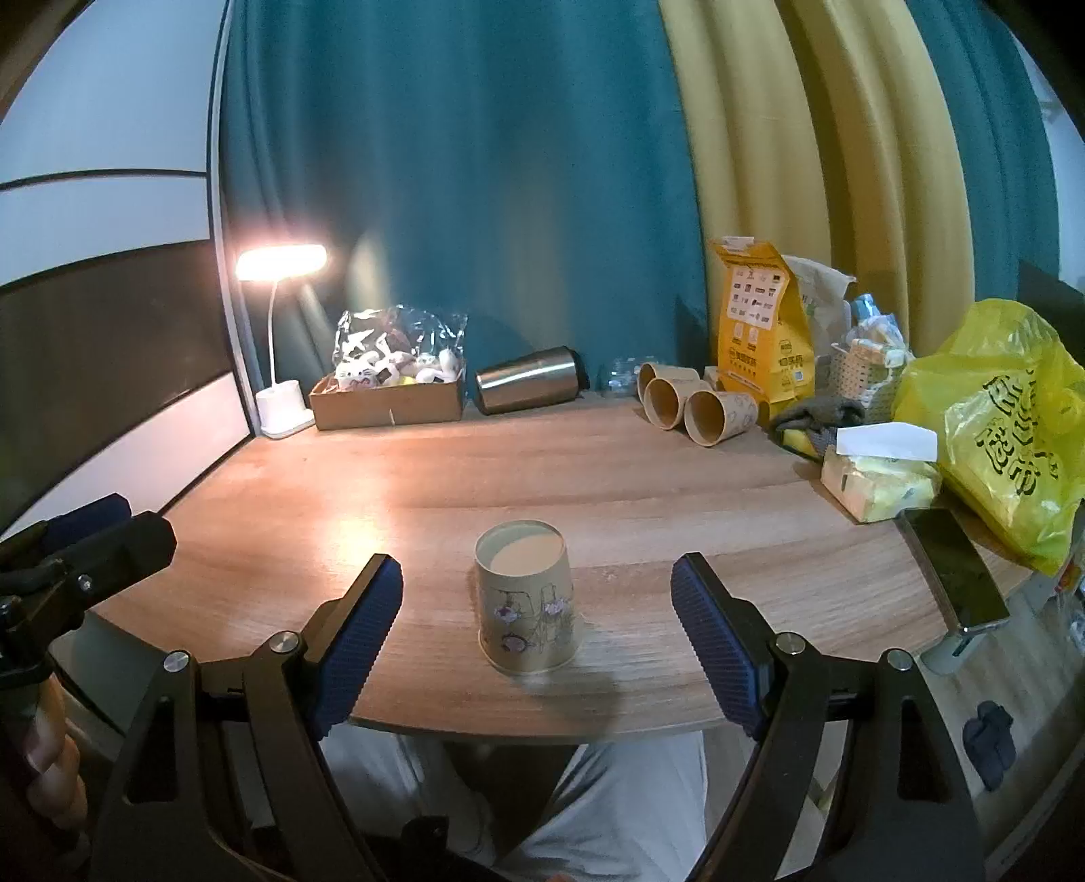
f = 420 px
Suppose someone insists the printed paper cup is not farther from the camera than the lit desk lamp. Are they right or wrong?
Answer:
right
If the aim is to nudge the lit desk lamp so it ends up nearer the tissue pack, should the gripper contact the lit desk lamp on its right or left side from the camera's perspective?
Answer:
left
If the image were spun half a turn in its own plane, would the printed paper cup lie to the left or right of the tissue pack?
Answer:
right
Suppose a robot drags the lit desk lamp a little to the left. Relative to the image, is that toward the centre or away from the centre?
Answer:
away from the centre
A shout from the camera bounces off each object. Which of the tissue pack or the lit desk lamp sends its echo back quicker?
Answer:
the tissue pack
